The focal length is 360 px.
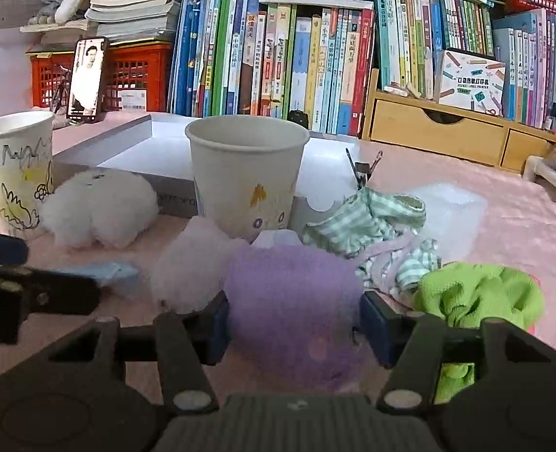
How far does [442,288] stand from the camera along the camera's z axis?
14.7 centimetres

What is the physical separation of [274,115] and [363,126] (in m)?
0.166

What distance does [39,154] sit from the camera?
0.722ft

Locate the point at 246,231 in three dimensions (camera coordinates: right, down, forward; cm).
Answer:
(-1.8, 0.3, 20.8)

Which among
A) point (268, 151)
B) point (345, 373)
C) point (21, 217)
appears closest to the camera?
point (345, 373)

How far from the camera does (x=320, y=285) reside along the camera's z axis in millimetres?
124

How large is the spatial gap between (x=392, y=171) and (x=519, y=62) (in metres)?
0.336

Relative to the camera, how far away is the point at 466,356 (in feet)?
0.258

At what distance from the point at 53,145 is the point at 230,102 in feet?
1.071

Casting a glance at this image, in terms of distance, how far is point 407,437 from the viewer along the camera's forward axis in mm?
46

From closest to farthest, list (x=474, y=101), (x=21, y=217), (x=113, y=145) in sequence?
(x=21, y=217), (x=113, y=145), (x=474, y=101)

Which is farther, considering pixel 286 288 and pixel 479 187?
pixel 479 187

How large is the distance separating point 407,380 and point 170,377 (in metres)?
0.047

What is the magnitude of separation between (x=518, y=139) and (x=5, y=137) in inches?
26.90

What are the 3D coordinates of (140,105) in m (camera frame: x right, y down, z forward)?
(-0.260, -0.221, 0.617)

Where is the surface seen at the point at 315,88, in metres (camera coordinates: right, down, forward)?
(0.065, -0.243, 0.610)

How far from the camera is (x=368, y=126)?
22.61 inches

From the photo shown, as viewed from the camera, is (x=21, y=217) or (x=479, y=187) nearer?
(x=21, y=217)

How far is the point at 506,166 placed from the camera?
1.740 feet

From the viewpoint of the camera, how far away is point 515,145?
0.513 meters

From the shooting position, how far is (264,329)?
0.118 m

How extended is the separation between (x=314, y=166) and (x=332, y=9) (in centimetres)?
32.3
